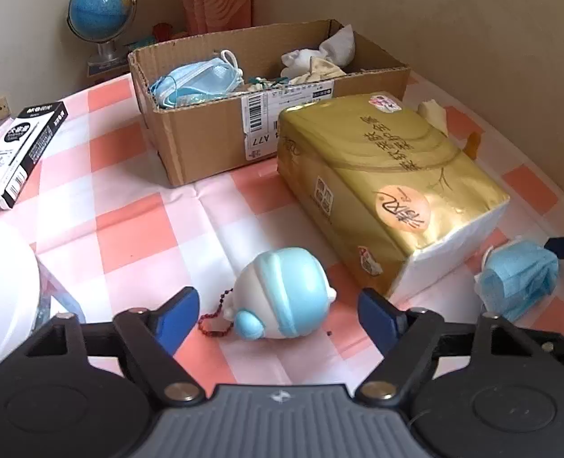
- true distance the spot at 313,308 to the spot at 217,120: 14 cm
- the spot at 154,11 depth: 92 cm
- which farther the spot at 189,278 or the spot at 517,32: the spot at 517,32
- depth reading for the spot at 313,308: 15 cm
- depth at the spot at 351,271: 20 cm
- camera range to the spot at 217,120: 21 cm
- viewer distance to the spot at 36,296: 12 cm
